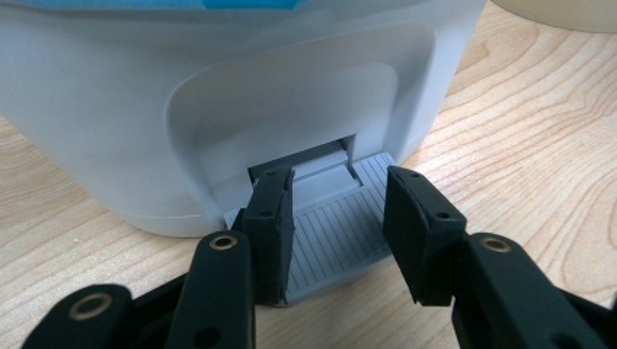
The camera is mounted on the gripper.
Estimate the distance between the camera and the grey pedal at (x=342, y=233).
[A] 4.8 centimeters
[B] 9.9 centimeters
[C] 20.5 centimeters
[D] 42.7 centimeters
[B] 9.9 centimeters

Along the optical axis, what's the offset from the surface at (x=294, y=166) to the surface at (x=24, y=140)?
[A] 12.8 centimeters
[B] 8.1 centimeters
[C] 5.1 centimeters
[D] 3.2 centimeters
[C] 5.1 centimeters

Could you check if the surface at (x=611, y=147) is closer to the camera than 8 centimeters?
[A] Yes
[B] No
[B] No

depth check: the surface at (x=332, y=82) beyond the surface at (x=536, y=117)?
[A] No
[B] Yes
[A] No

